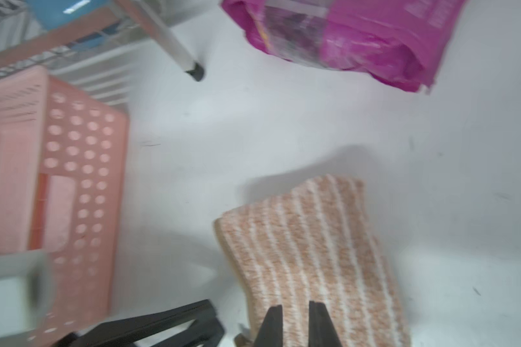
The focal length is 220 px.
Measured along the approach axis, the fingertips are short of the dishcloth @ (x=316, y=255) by 6 cm.
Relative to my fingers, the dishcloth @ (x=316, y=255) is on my right.
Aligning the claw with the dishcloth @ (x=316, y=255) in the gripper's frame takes 2 cm right and 2 cm down.
